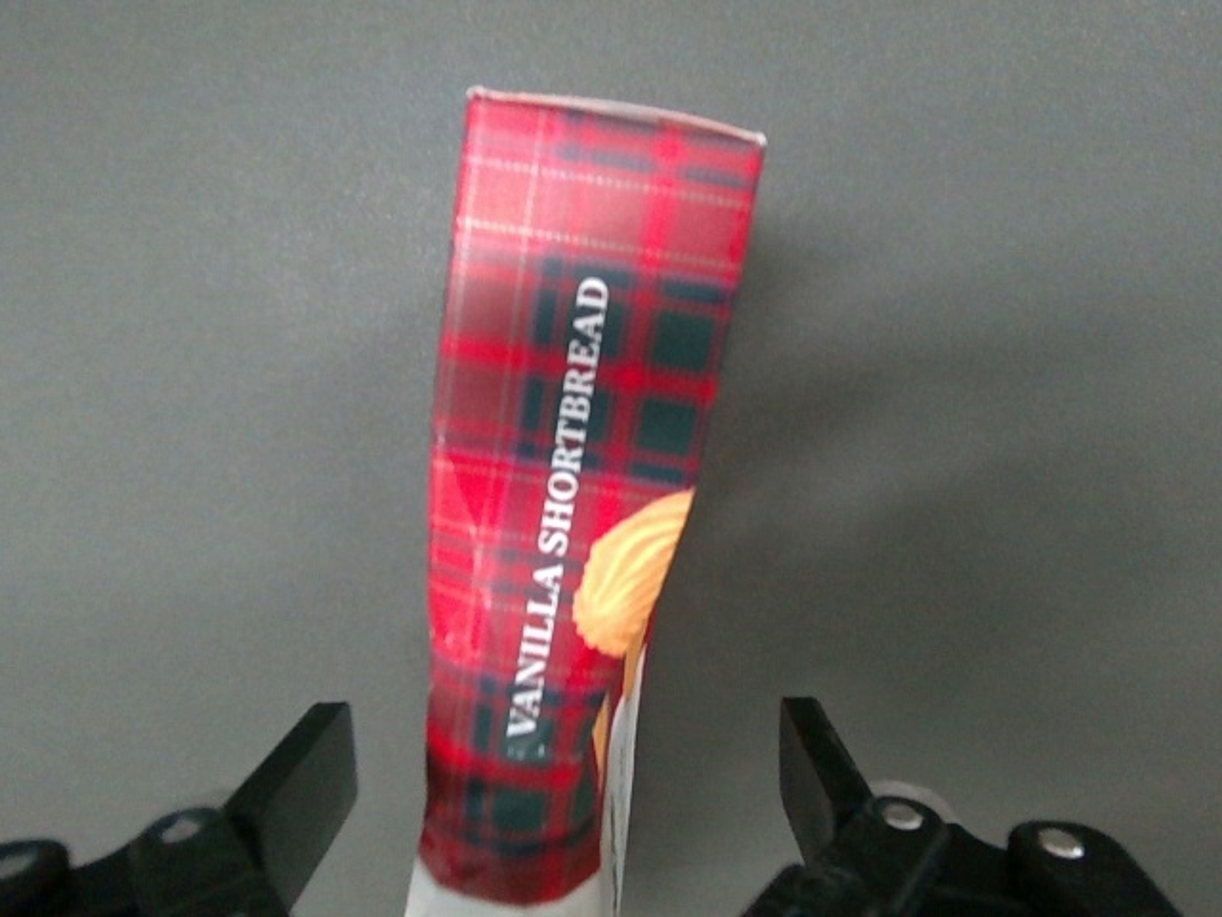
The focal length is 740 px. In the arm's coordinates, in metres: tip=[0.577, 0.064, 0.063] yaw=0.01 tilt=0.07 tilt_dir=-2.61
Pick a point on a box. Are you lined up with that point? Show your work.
Box: at (573, 476)
Where the gripper would land: (561, 705)
Error right in the picture ~ 0.010 m
Error up in the picture ~ 0.061 m
Picture right, in the arm's axes = (cos(yaw), sin(yaw)) = (cos(0.01), sin(0.01)) = (1.000, 0.010)
Picture up, in the arm's axes = (-sin(yaw), cos(yaw)) = (-0.010, 1.000)
Move = error right * picture right + error up * picture up = 0.010 * (1.000, 0.010) + 0.061 * (-0.010, 1.000) = (0.009, 0.061) m
New position = tip + move = (0.577, 0.064) + (0.009, 0.061) = (0.586, 0.125) m
Distance to move = sqrt(0.009**2 + 0.061**2) = 0.062 m
Lined up (within 0.02 m)? 0.062 >= 0.02, so no
